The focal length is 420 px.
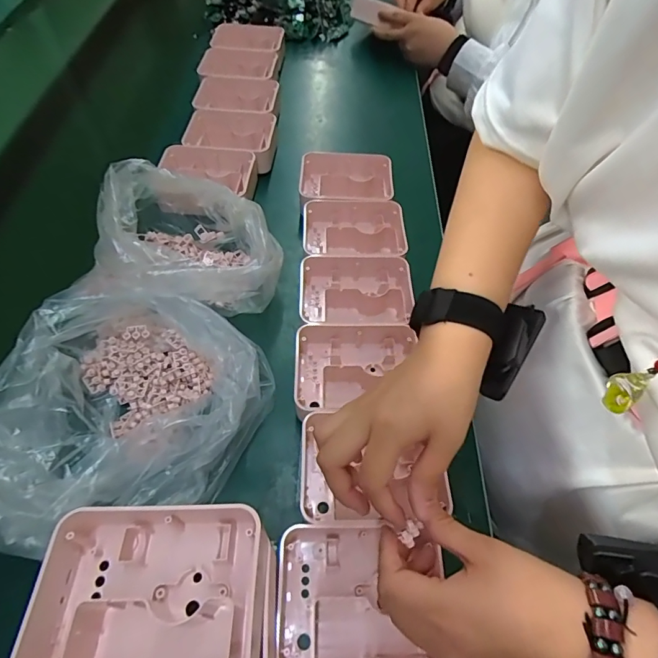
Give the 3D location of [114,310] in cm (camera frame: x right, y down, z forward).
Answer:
(-21.6, -1.9, 42.8)

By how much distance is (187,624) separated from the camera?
0.262m

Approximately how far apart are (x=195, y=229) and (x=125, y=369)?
207 millimetres

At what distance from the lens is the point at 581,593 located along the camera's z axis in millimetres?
219

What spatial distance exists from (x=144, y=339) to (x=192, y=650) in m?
0.284

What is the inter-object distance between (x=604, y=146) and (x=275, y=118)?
518mm

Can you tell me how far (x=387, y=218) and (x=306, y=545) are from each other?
0.401 m

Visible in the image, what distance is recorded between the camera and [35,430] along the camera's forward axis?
1.101 feet

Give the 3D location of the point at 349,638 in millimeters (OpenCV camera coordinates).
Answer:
(16, 252, 346)

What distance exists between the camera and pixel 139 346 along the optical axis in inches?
17.10

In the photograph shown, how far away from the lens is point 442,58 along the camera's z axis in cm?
79.8

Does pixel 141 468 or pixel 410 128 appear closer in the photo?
pixel 141 468

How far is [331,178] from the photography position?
58.7 cm

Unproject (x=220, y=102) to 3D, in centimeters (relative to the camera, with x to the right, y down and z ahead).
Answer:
(-17.0, -35.6, 66.6)

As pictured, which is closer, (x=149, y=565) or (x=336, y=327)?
(x=149, y=565)

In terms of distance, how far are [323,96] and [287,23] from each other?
0.697 feet

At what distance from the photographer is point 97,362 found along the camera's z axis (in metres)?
0.429

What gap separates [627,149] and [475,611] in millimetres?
245

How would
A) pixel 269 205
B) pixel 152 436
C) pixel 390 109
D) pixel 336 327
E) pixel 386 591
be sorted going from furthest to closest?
pixel 390 109
pixel 269 205
pixel 336 327
pixel 152 436
pixel 386 591

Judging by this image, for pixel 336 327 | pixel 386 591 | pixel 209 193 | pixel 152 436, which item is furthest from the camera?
pixel 209 193

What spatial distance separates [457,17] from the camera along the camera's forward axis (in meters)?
0.937

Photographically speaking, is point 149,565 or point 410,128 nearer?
point 149,565

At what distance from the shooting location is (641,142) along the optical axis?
201mm
